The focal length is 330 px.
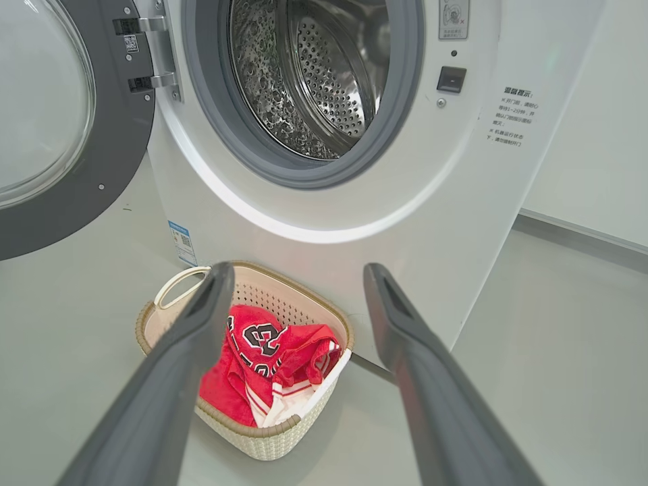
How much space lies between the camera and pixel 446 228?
0.368m

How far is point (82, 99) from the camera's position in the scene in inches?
15.23

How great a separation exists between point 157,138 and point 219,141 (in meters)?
0.126

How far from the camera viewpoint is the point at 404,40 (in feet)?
1.051

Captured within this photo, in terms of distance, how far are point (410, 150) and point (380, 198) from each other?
6.4cm

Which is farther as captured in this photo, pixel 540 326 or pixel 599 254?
pixel 599 254

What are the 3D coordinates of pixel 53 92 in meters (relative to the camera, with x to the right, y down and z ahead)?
(-0.315, -0.178, 0.359)

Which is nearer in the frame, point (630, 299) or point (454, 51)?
point (454, 51)

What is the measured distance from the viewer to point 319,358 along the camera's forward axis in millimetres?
457

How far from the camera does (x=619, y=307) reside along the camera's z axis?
0.750 meters

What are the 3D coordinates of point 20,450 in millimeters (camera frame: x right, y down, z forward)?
(-430, 294, 388)

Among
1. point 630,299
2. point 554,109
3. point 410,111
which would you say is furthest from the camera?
point 630,299

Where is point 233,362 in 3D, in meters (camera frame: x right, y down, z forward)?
(-0.136, 0.179, 0.474)

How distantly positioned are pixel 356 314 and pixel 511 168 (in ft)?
0.915

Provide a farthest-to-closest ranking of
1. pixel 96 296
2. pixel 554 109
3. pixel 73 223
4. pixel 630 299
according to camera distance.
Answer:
pixel 630 299 → pixel 96 296 → pixel 73 223 → pixel 554 109

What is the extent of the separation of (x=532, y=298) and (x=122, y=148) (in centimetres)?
83.6

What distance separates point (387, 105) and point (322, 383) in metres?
0.312

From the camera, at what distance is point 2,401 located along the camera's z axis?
0.438 metres

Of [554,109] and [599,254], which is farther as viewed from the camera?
[599,254]

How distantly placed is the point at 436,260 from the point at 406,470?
297 mm

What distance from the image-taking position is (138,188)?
1.048 meters

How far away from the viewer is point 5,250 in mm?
367

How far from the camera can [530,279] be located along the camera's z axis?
807 millimetres
